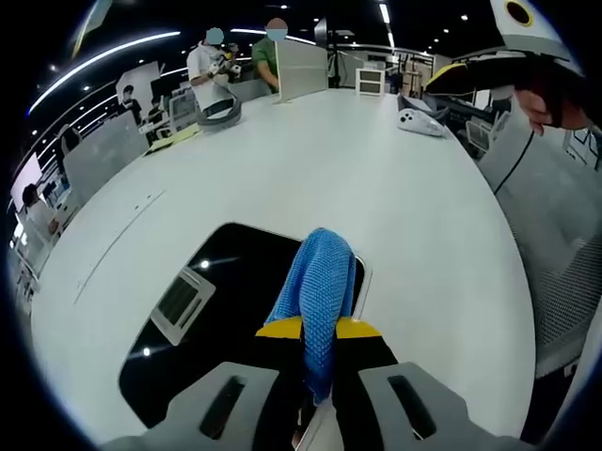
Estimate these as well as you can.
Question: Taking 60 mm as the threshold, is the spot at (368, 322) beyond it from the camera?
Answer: Yes

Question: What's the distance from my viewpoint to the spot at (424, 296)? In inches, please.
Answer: Its depth is about 5.4 in.

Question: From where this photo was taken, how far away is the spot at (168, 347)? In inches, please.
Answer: 4.2 in or so.

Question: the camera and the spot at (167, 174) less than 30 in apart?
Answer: Yes

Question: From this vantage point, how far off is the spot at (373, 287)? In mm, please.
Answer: I'd say 150 mm.

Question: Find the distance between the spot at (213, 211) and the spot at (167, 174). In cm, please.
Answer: roughly 25.6 cm

